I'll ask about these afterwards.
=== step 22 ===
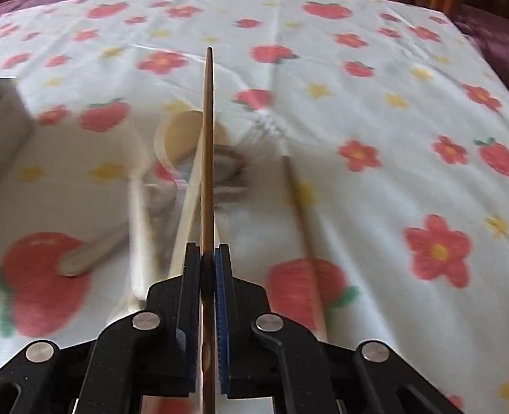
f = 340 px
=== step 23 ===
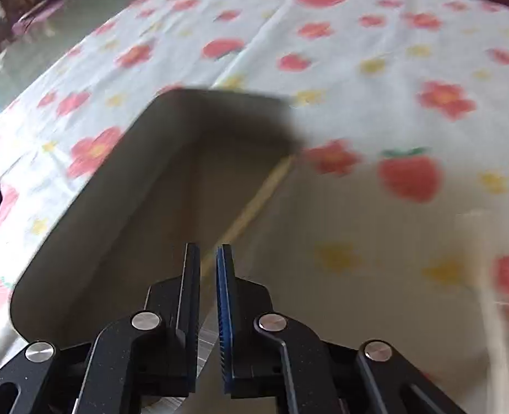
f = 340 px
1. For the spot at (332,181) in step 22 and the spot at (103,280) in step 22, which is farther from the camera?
spot at (332,181) in step 22
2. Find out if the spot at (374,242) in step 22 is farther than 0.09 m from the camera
yes
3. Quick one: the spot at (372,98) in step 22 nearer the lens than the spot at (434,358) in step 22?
no
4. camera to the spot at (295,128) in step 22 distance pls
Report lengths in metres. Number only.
0.278
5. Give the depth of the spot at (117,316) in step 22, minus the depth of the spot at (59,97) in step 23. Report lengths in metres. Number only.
-0.208
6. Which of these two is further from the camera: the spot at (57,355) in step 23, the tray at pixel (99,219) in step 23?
tray at pixel (99,219) in step 23
